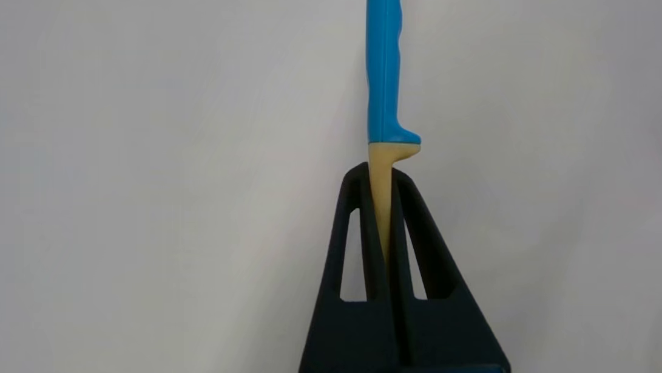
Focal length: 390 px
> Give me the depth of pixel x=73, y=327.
173 millimetres
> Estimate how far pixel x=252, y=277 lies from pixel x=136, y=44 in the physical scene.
116 millimetres
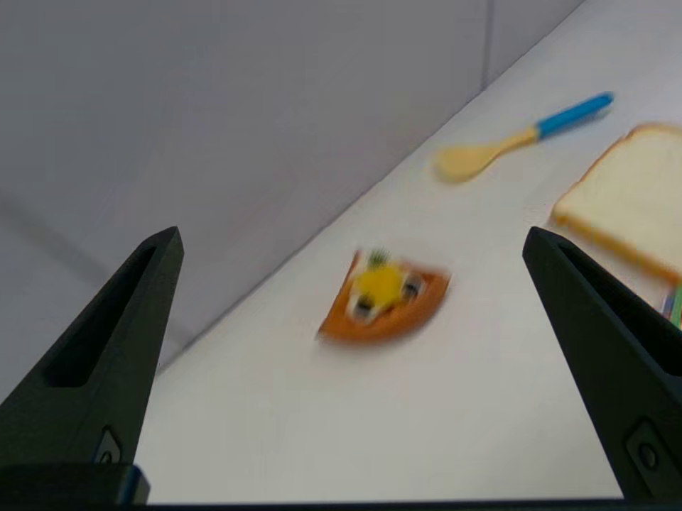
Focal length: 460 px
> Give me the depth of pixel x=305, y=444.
361 millimetres
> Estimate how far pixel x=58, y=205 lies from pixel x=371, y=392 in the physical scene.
263 millimetres
